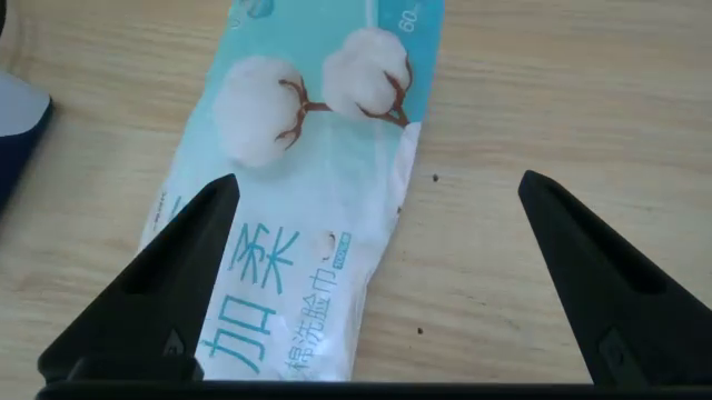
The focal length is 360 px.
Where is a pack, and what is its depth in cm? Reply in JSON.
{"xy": [300, 223], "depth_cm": 14.7}
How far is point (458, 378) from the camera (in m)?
0.190
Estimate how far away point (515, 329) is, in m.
0.196
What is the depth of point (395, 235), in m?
0.211
